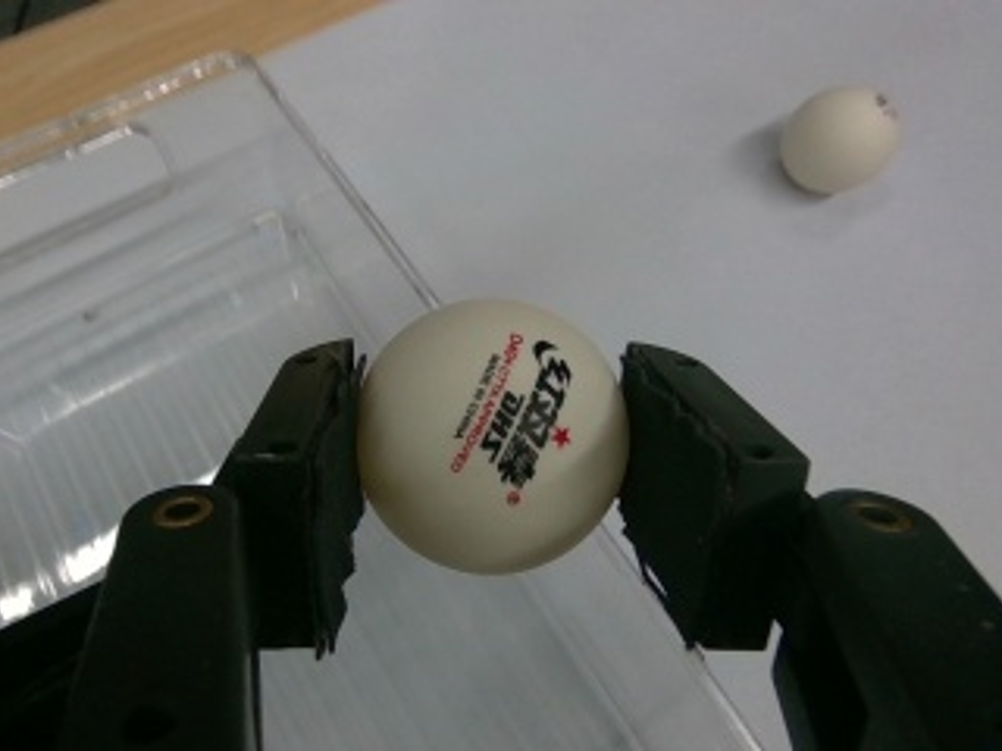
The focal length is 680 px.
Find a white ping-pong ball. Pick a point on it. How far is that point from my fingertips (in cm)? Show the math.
Where the fingertips would meet: at (483, 421), depth: about 11.4 cm
White ping-pong ball: at (843, 129), depth: about 25.0 cm
Forward = object depth - fingertip depth = 25.0 - 11.4 = 13.6 cm
Right of the fingertips: about 14.5 cm
Down from the fingertips: about -9.9 cm
Straight-line distance = sqrt(forward^2 + right^2 + down^2) = sqrt(13.6^2 + 14.5^2 + (-9.9)^2) = 22.2 cm
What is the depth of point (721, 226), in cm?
27.3
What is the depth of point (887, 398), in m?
0.246
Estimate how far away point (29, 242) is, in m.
0.267
